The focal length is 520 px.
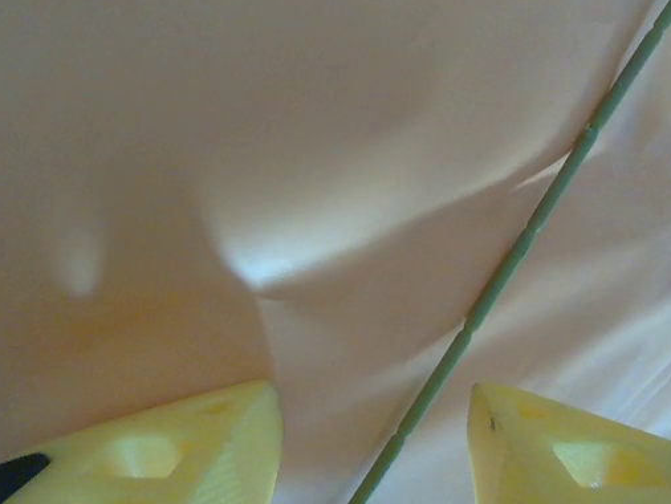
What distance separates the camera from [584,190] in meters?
0.12

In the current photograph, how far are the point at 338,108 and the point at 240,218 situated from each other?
0.072 ft

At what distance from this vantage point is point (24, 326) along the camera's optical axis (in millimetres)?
67

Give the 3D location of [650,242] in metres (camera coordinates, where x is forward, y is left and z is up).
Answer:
(0.145, -0.092, 0.003)

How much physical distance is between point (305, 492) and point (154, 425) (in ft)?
0.14

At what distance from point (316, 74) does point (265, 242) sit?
0.085 feet

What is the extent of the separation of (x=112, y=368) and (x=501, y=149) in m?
0.08

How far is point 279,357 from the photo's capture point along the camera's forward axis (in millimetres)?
89

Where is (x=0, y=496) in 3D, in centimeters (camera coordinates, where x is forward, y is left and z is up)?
(6.0, 3.7, -2.7)

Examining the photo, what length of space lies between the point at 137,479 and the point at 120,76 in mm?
48

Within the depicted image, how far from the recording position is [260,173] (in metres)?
0.07

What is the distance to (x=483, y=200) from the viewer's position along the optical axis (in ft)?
0.33

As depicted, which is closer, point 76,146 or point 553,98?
point 76,146

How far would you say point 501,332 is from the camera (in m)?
0.12

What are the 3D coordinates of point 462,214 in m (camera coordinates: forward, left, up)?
(0.100, -0.025, 0.007)

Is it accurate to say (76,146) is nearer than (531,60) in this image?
Yes

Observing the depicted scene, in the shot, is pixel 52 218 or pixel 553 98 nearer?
pixel 52 218

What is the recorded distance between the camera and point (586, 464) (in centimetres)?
7.1

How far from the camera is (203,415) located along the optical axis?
7.8 centimetres

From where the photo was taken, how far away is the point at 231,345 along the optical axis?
8.4cm
